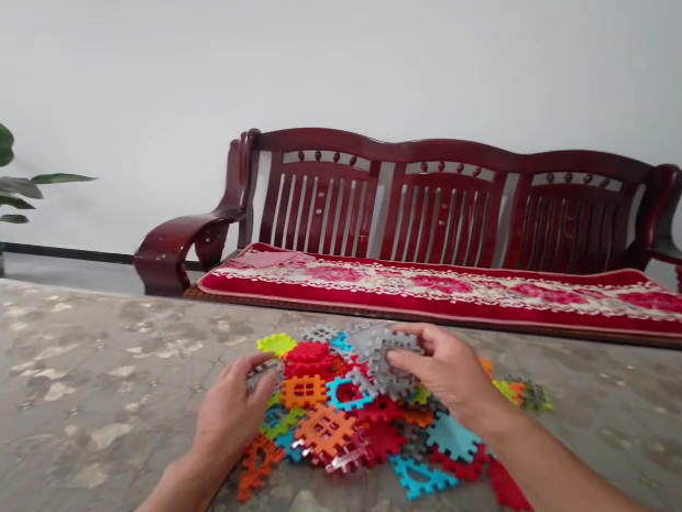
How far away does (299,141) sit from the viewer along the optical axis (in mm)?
1301

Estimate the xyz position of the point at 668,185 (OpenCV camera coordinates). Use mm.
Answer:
(1227, -355, 1257)

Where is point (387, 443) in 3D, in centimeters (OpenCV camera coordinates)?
(5.0, 26.0, 39.5)

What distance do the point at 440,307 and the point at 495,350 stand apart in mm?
348

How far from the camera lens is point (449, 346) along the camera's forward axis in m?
0.361

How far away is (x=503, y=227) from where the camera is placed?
1.414m

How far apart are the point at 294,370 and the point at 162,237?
0.665m

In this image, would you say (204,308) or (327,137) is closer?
(204,308)

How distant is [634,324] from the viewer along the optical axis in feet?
3.262

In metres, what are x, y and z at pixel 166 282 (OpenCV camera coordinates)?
(-0.457, 0.087, 0.928)

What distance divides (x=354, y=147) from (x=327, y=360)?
3.623ft

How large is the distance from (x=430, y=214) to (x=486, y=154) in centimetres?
38.6

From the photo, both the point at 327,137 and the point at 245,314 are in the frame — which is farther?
the point at 327,137

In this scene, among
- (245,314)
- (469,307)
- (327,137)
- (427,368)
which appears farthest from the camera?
(327,137)

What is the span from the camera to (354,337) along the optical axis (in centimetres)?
40.6

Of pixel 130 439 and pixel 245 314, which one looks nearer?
pixel 130 439

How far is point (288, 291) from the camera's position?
0.985 metres

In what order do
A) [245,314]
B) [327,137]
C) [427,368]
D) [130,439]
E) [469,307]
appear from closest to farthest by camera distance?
[427,368]
[130,439]
[245,314]
[469,307]
[327,137]

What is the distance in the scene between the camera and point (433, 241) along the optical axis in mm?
1409

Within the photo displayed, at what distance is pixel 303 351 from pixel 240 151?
3.628 ft

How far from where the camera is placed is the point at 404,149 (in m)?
1.309

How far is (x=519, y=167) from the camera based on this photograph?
133.4 cm

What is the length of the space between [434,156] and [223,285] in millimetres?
1012
